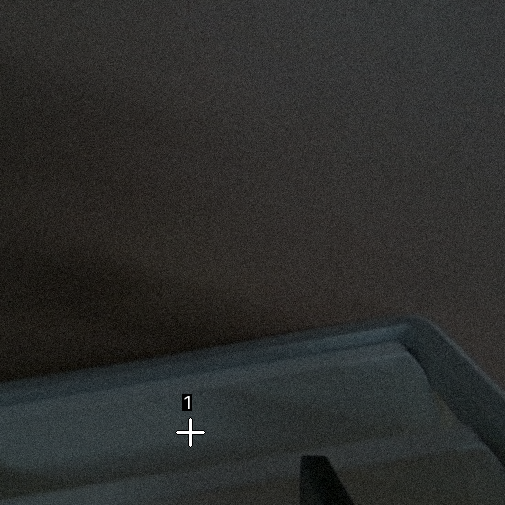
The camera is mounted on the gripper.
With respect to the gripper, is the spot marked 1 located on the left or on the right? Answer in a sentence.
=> With respect to the fingers, the spot marked 1 is located on the right.
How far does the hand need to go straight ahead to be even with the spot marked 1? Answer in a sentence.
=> Along the gripper's pointing direction, the spot marked 1 lies ahead of the fingertips by 99mm.
